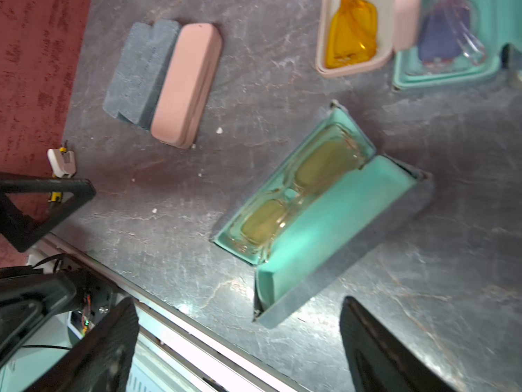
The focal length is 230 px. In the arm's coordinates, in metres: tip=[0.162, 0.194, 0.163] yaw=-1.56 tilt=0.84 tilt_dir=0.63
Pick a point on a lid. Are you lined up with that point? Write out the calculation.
Lid: pixel (340, 228)
Where the gripper would land, going straight down: (309, 274)
Gap right in the image ≈ 0.015 m
Gap up in the image ≈ 0.032 m
Image right, in the arm's axes = (cos(yaw), sin(yaw)) = (cos(-1.56), sin(-1.56)) = (0.011, -1.000)
Image up, in the arm's axes = (-sin(yaw), cos(yaw)) = (1.000, 0.011)
Move = gap right * image right + gap up * image up = 0.015 * (0.011, -1.000) + 0.032 * (1.000, 0.011) = (0.032, -0.015) m
Goal = tip + move = (0.162, 0.194) + (0.032, -0.015) = (0.194, 0.179) m
Distance to move = sqrt(0.032^2 + (-0.015)^2) = 0.035 m
Lined up (within 0.02 m)? 0.035 >= 0.02, so no
